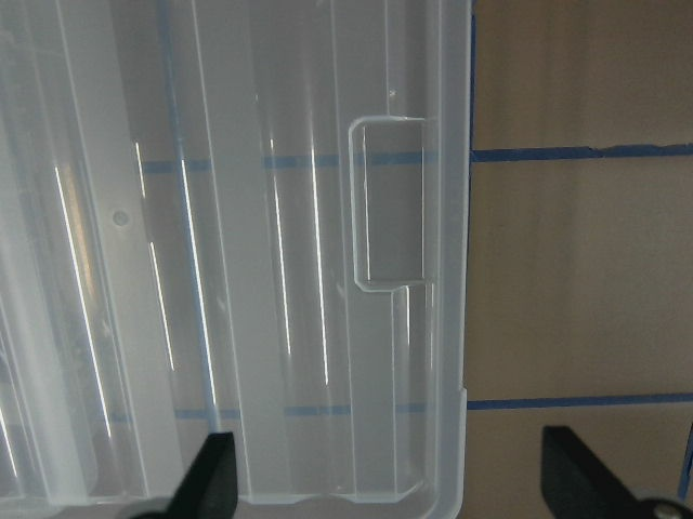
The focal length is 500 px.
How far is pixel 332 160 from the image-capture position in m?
0.42

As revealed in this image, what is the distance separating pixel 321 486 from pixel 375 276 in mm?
234

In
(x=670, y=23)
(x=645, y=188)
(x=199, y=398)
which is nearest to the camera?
(x=670, y=23)

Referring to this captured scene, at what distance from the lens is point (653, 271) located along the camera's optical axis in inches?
17.80

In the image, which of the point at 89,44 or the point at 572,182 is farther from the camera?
the point at 572,182

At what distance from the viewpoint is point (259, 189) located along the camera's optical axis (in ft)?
1.40

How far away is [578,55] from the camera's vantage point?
1.308 ft

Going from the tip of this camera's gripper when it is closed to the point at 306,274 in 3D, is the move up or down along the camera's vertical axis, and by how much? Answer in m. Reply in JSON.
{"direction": "up", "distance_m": 0.045}

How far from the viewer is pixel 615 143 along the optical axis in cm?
41.9

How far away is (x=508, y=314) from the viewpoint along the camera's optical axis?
0.46m

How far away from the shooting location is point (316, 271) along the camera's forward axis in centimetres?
44.9

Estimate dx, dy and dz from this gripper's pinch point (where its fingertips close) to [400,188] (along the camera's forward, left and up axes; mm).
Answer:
(268, -32, 118)

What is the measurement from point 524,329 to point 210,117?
0.33 m

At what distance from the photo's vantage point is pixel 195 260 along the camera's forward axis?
0.44 metres

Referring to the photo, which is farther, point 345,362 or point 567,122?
point 345,362

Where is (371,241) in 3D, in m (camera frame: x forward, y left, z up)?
(0.441, -0.020, 0.016)

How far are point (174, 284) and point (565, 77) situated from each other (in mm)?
373

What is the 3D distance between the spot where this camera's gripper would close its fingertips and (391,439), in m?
0.36

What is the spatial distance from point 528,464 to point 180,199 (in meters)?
0.43

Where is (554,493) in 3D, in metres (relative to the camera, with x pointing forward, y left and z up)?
(0.136, -0.056, -0.064)

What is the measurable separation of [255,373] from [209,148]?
0.21 meters

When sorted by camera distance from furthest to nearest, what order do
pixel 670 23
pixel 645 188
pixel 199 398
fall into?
pixel 199 398
pixel 645 188
pixel 670 23

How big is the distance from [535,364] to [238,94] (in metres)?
0.36

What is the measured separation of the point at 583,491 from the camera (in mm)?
119

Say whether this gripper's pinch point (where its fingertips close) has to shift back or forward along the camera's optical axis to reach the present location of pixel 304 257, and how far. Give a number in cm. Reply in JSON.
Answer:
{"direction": "forward", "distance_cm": 28.5}

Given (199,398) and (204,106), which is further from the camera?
(199,398)

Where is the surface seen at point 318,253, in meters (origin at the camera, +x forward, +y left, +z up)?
(0.444, 0.026, 0.005)
